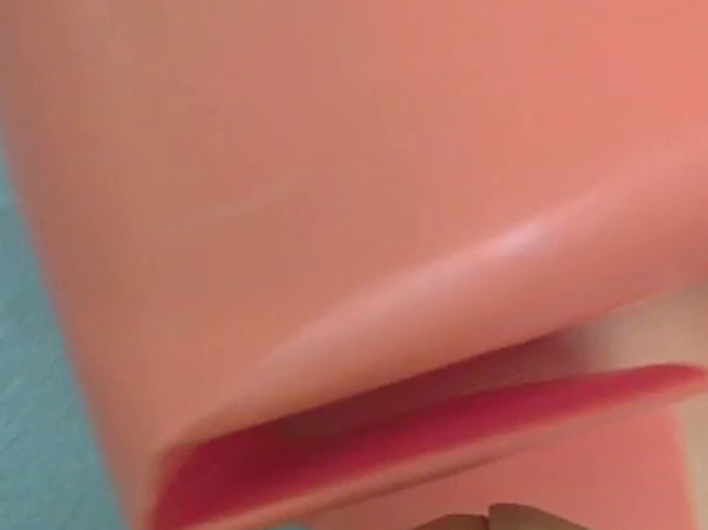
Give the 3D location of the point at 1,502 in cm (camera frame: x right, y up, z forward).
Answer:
(-4.5, -3.0, 11.9)

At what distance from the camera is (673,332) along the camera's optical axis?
0.137m

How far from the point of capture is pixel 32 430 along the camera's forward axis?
12.2 cm

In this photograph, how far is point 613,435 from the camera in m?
0.132

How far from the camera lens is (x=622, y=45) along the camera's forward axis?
6.7 cm

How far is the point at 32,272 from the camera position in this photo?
12.7 centimetres

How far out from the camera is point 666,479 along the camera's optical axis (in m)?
0.132

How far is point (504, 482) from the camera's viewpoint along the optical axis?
128 mm

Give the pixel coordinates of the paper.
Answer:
[555,38]

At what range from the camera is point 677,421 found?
0.441ft
